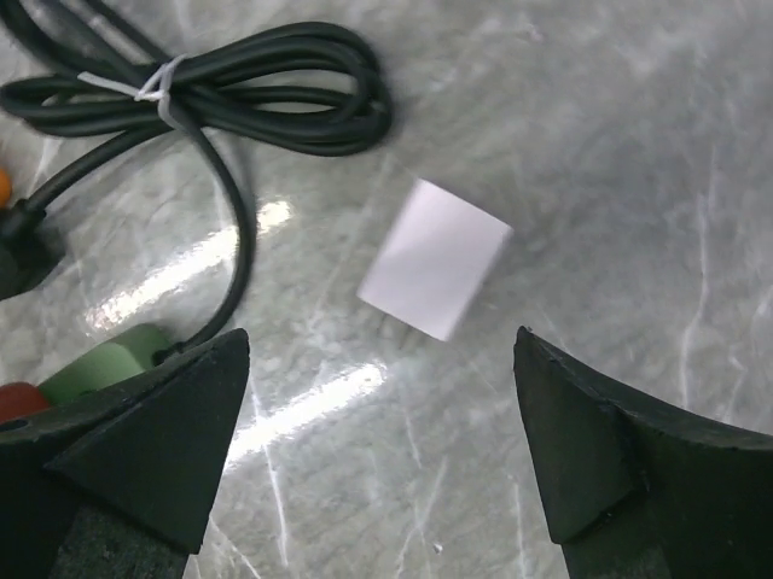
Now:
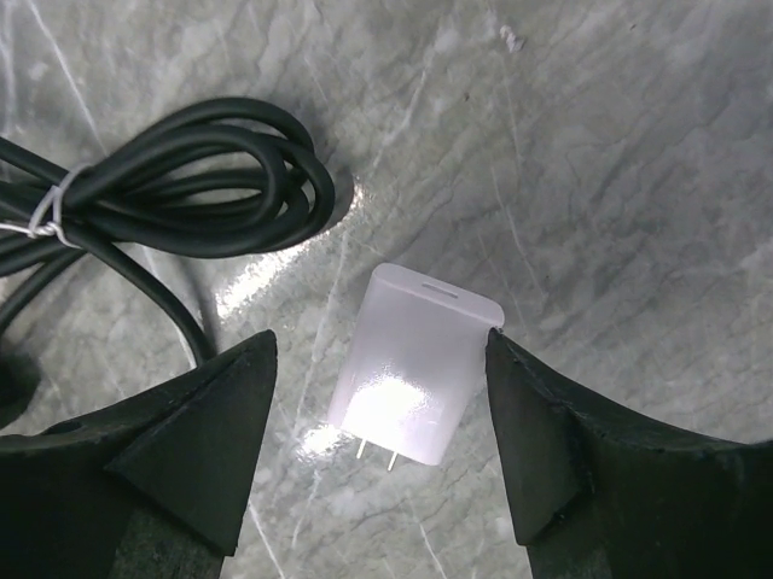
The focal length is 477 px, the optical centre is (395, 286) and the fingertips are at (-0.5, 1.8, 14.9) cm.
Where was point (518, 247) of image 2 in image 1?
[517, 185]
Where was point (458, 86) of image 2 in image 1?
[493, 58]
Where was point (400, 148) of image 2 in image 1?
[443, 96]
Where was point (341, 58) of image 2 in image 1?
[410, 21]
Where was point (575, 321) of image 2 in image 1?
[552, 246]
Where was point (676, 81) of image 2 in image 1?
[638, 84]
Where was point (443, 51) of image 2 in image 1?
[487, 32]
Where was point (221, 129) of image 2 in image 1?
[323, 44]
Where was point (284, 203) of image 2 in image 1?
[357, 113]
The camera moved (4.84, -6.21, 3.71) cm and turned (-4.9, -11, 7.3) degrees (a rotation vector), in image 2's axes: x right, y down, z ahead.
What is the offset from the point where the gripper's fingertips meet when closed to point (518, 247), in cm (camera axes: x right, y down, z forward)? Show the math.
Match in image 1: (517, 185)
Lens distortion: small
With the camera's turn undone = (517, 185) rotated by (4.9, 11, -7.3) degrees = (607, 110)
Disparity in y = 110 - 247 = -137 px
Pixels from centre = 110 - 286 = -176 px
Depth = (focal length · move down - pixels from centre · move ahead) / disparity = (477 · (-6.21) - (-176) · 3.71) / (-137) = (-2962.17 - (-652.96)) / (-137) = -2309.21 / (-137) = 16.9 cm
Right of the camera = (x - centre x) · depth / focal length = (518 - 395) · 16.9 / 477 = 4.4 cm
Down from the camera = (y - centre y) · depth / focal length = (247 - 286) · 16.9 / 477 = -1.4 cm
Offset = (right, down, depth) - fingertips = (4.4, -1.4, 16.9) - (-0.5, 1.8, 14.9) = (4.9, -3.2, 2.0) cm
Between the fingers? no
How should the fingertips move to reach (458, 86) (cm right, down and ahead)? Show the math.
Match in image 1: (493, 58)
Lens distortion: small
With the camera's turn undone = (493, 58) rotated by (4.9, 11, -7.3) degrees = (564, -27)
Disparity in y = -27 - 86 = -113 px
Pixels from centre = -27 - 286 = -313 px
Depth = (focal length · move down - pixels from centre · move ahead) / disparity = (477 · (-6.21) - (-313) · 3.71) / (-113) = (-2962.17 - (-1161.23)) / (-113) = -1800.94 / (-113) = 15.9 cm
Right of the camera = (x - centre x) · depth / focal length = (458 - 395) · 15.9 / 477 = 2.1 cm
Down from the camera = (y - centre y) · depth / focal length = (86 - 286) · 15.9 / 477 = -6.7 cm
Offset = (right, down, depth) - fingertips = (2.1, -6.7, 15.9) - (-0.5, 1.8, 14.9) = (2.6, -8.5, 1.0) cm
Between the fingers? no
